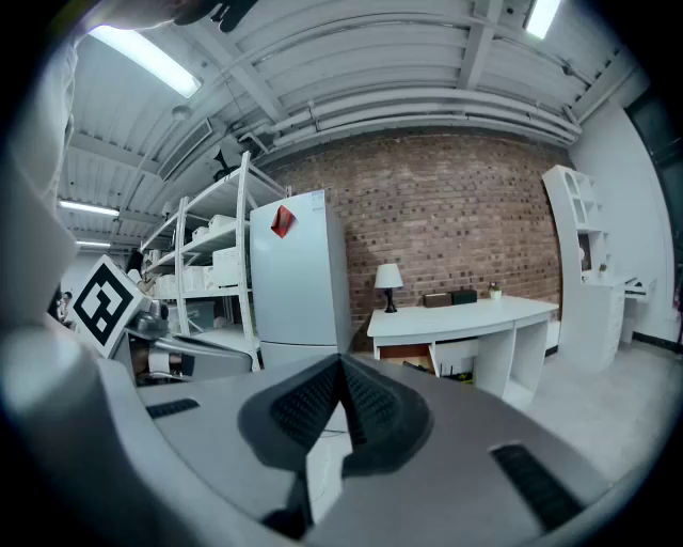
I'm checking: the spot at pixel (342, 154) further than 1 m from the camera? yes
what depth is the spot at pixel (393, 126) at 1.32 m
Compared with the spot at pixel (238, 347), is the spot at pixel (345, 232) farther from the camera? yes
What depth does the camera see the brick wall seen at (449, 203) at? 1.21 m
